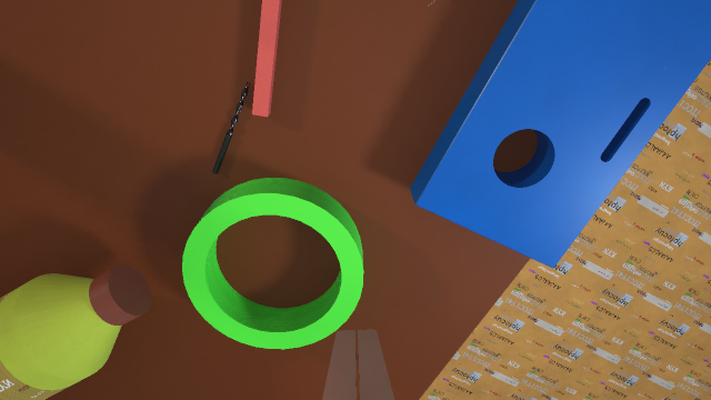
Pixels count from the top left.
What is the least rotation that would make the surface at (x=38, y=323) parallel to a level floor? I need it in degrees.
45°
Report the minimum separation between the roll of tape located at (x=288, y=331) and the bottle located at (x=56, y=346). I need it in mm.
21 mm
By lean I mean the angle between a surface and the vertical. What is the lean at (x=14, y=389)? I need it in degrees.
75°
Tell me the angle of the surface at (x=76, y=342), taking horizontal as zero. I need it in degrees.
34°
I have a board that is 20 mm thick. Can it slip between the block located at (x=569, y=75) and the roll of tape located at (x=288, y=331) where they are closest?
Yes
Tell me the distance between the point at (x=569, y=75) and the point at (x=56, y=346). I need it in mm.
286 mm
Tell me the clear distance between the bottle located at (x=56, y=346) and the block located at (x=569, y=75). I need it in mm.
158 mm
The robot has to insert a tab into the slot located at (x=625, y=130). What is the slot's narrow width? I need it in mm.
6 mm
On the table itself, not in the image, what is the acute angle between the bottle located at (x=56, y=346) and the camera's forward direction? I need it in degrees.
62°
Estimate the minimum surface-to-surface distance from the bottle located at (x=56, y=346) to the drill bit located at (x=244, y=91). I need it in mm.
71 mm
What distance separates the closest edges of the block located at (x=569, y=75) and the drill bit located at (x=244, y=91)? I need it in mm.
102 mm
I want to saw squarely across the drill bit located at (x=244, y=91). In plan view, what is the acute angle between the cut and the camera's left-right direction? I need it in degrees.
27°
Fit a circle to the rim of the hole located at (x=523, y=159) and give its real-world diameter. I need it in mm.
31 mm
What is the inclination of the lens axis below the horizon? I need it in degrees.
67°
